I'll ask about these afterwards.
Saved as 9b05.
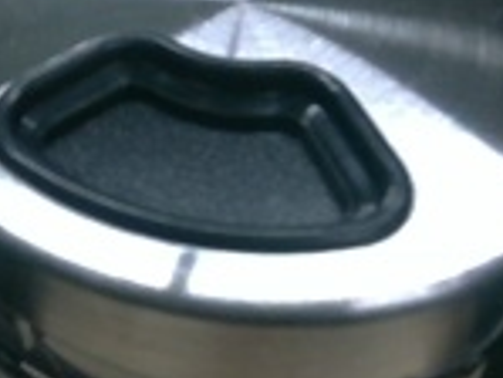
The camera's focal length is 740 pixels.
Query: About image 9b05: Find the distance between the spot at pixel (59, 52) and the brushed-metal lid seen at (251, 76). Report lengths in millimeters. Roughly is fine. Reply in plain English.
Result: The real-world distance between the spot at pixel (59, 52) and the brushed-metal lid seen at (251, 76) is approximately 17 mm.
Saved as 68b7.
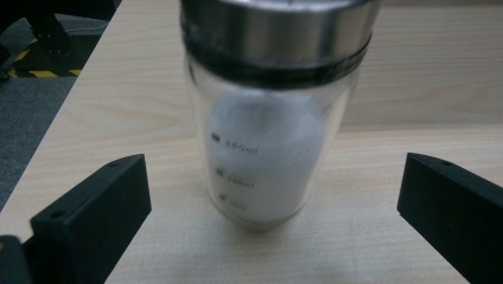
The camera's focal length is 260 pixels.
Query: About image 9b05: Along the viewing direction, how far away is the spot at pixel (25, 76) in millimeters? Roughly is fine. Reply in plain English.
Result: The image puts the spot at pixel (25, 76) at a depth of 61 mm.
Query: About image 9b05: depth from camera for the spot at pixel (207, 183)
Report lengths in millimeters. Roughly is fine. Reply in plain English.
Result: The distance between the lens and the spot at pixel (207, 183) is 60 mm.
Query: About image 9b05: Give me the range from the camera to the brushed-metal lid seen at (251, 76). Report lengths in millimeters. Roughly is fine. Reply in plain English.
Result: The brushed-metal lid seen at (251, 76) has a depth from the camera of 66 mm.
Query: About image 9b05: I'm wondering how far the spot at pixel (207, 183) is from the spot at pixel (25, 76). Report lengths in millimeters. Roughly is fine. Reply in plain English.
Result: In the real scene, the spot at pixel (25, 76) and the spot at pixel (207, 183) are separated by 18 mm, point to point.
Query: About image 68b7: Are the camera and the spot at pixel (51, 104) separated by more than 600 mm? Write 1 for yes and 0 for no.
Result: 1
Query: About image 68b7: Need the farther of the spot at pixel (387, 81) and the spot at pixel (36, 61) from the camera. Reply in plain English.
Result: For the spot at pixel (387, 81) versus the spot at pixel (36, 61), the deeper object is the spot at pixel (36, 61).
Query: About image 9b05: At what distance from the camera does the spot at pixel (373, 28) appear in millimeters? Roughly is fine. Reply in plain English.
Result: Seen from the camera, the spot at pixel (373, 28) lies at a depth of 71 mm.
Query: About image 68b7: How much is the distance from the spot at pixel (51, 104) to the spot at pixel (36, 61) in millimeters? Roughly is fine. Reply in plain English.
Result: Taking depth into account, the spot at pixel (51, 104) and the spot at pixel (36, 61) are 332 mm apart.
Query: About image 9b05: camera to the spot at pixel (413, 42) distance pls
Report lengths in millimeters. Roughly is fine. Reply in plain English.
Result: The range from the camera to the spot at pixel (413, 42) is 71 mm.
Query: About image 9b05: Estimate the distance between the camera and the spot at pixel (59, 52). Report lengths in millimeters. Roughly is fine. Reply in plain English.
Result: From where the picture was taken, the spot at pixel (59, 52) is about 64 mm away.
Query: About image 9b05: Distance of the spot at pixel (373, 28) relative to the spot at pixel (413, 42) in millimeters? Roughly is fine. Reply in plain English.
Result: Taking depth into account, the spot at pixel (413, 42) and the spot at pixel (373, 28) are 4 mm apart.
